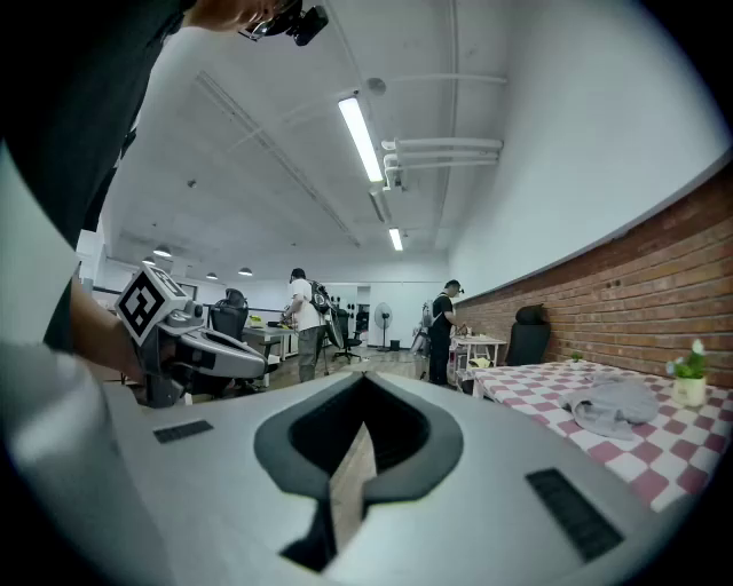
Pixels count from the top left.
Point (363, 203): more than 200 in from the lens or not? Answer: No
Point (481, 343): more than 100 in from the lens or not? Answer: No
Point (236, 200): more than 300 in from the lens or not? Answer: No
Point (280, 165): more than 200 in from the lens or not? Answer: No
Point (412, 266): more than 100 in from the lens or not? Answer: Yes
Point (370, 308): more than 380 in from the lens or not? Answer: No
